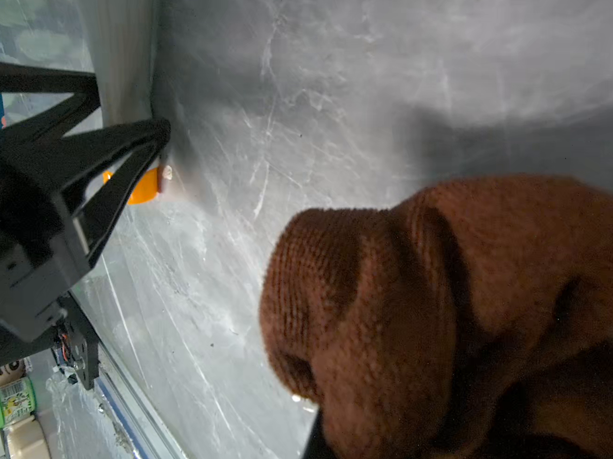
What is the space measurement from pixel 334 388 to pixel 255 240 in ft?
0.340

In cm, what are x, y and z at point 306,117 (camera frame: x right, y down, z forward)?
(0.1, -4.2, 12.4)

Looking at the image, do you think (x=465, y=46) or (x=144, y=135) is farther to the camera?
(x=144, y=135)

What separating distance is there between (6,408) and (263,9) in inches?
36.11

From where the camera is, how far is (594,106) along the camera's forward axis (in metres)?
0.064

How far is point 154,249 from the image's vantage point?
0.797 feet

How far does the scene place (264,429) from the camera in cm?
18.7

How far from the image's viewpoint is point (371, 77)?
0.101 meters

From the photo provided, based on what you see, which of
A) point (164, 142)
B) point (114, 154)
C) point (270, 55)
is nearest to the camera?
point (270, 55)

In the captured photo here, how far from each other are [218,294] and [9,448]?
837 millimetres

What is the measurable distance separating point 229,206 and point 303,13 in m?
0.094

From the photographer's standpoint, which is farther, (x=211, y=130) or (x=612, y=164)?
(x=211, y=130)

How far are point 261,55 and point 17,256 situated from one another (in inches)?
4.55

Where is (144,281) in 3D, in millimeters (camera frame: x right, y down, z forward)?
(-125, 37, 265)

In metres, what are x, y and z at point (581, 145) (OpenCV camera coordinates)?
(0.067, -0.019, 0.068)

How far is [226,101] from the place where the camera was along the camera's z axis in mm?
156

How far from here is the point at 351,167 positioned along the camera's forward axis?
0.373ft

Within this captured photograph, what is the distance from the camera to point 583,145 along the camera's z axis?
0.067 meters

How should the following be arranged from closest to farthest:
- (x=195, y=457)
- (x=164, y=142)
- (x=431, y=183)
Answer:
(x=431, y=183) < (x=164, y=142) < (x=195, y=457)

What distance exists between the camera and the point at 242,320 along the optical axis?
0.181 meters

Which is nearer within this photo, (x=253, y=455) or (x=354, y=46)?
(x=354, y=46)

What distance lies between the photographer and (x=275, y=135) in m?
0.137
